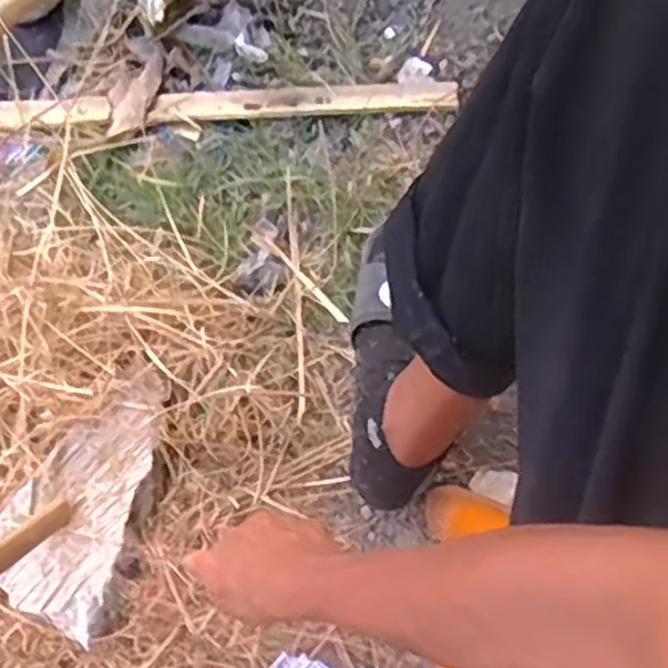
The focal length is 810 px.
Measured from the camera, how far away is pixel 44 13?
0.903 metres

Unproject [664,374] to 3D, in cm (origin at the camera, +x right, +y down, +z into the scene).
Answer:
(14.5, 1.9, 36.0)

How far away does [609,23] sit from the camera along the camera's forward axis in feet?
1.149

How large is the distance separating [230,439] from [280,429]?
0.046 metres

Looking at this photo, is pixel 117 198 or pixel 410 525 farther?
pixel 117 198

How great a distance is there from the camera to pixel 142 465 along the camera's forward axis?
0.691 meters

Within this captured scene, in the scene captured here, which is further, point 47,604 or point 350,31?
point 350,31

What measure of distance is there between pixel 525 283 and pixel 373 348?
272mm

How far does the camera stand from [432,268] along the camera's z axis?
527mm

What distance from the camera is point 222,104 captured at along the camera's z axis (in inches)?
33.66

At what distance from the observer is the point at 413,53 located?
0.867m

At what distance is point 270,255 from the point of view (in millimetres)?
785

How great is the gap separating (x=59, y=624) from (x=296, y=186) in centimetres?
45.8

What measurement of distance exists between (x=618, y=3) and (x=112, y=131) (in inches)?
23.52

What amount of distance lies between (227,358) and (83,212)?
216 mm

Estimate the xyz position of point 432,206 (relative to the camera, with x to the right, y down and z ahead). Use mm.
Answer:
(62, -79, 524)

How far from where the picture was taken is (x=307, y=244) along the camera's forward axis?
0.803m

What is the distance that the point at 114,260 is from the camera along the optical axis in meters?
0.766

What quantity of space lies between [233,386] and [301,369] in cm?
8.1

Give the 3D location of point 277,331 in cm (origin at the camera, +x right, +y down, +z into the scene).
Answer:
(-5.4, 0.0, 77.7)

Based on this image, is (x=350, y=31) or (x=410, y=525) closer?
(x=410, y=525)
